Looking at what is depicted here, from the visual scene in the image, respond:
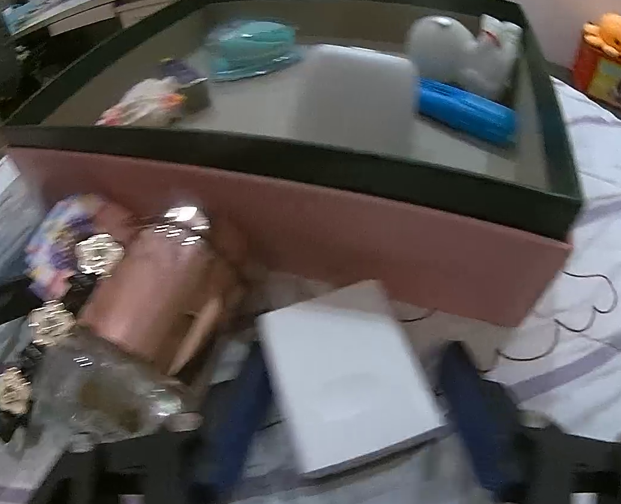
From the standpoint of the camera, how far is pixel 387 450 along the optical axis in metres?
0.09

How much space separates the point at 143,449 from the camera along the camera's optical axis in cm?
6.9

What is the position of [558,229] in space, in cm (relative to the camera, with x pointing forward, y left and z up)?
(7.9, -6.3, 0.6)

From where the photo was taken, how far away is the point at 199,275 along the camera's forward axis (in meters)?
0.11

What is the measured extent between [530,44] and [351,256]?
0.520ft

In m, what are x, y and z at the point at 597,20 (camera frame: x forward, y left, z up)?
(0.732, -0.881, 0.758)

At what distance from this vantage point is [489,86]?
0.18m

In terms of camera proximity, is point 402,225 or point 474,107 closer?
point 402,225

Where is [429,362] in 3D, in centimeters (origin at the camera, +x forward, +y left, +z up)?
(11.2, -3.8, -3.6)

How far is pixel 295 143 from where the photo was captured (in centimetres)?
9.5

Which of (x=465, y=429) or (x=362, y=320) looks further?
(x=362, y=320)

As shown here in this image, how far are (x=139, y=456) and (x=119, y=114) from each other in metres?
0.19

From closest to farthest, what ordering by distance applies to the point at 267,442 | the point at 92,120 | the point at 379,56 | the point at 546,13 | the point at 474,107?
the point at 267,442 < the point at 379,56 < the point at 474,107 < the point at 92,120 < the point at 546,13

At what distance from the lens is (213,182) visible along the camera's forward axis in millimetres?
113

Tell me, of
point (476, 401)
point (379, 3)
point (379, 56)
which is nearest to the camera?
point (476, 401)

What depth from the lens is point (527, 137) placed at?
138 millimetres

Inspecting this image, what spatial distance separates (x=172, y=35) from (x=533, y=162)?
0.30m

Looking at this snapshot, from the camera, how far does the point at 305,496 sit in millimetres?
91

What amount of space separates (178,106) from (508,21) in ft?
0.78

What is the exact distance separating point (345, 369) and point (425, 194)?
5.0 centimetres

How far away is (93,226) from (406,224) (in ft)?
0.40

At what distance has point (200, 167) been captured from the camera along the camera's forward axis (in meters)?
0.11

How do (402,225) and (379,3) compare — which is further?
(379,3)
